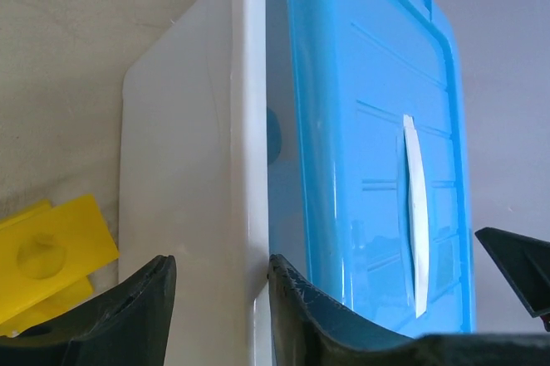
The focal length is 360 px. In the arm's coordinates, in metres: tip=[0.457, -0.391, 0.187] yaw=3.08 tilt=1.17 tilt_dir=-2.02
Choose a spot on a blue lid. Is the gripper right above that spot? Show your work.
Blue lid: at (375, 49)
Going straight down, the gripper lands at: (221, 260)
Gap right in the picture ≈ 0.084 m
Gap up in the picture ≈ 0.119 m
Picture right, in the arm's axes = (cos(yaw), sin(yaw)) = (cos(3.08), sin(3.08)) = (-0.998, 0.062)
Picture up, in the arm's axes = (-sin(yaw), cos(yaw)) = (-0.062, -0.998)
Move = gap right * picture right + gap up * picture up = 0.084 * (-0.998, 0.062) + 0.119 * (-0.062, -0.998) = (-0.091, -0.114) m
Goal = tip + move = (0.457, -0.391) + (-0.091, -0.114) = (0.366, -0.505) m
Distance to move = sqrt((-0.091)^2 + (-0.114)^2) = 0.146 m
Lined up (within 0.02 m)? 0.146 >= 0.02, so no
